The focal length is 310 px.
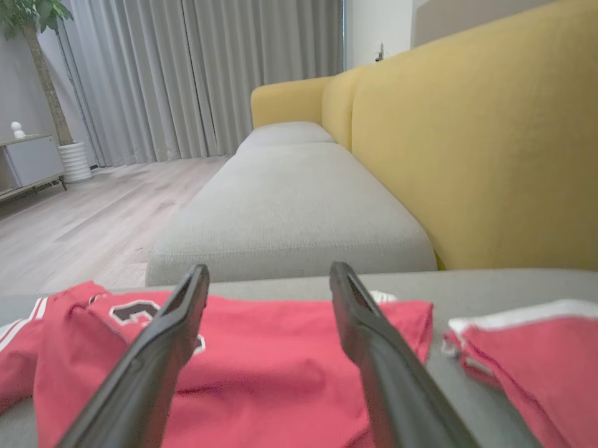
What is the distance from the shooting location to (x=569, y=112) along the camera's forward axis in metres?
0.419

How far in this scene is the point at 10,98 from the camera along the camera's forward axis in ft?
7.804

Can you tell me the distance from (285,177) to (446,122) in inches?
16.55

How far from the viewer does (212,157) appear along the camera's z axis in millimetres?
3489

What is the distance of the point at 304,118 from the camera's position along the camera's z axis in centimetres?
270.2

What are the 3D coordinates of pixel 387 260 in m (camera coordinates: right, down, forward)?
(0.155, 0.066, 0.560)

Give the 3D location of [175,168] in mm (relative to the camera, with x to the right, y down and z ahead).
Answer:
(-1268, -569, 3101)

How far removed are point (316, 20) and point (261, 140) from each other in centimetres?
208.8

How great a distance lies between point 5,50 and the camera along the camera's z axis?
236.8cm

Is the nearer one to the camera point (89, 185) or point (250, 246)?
point (250, 246)

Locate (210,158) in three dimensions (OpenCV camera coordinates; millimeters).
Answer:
(-982, -723, 3400)

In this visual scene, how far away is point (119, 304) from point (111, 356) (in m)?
0.044

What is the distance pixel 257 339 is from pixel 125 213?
1961 mm

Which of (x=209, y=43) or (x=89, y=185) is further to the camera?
(x=209, y=43)

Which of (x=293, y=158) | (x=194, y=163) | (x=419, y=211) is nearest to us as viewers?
(x=419, y=211)

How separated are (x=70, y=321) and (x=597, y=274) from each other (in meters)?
0.571

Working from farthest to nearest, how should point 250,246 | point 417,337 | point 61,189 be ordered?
point 61,189 → point 250,246 → point 417,337

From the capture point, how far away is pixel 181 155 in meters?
3.623

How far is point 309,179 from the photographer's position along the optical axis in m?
0.852

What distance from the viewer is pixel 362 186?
79.3 cm

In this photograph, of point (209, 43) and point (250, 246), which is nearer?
point (250, 246)

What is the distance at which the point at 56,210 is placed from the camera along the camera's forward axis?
2.041 m

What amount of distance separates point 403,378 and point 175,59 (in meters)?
3.882
